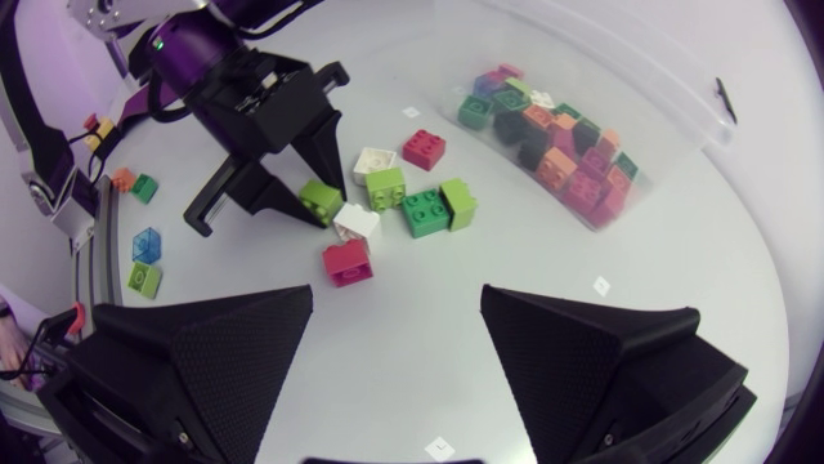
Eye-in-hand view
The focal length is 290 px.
Considering only the image's vertical axis, the way the orange brick at x=556, y=168 lies from the container at x=573, y=88 is down.
The green brick at x=384, y=181, as compared with the orange brick at x=556, y=168, is found further to the left in the image.
Taking the green brick at x=384, y=181 as reference, the container at x=573, y=88 appears on the right side in the photo.
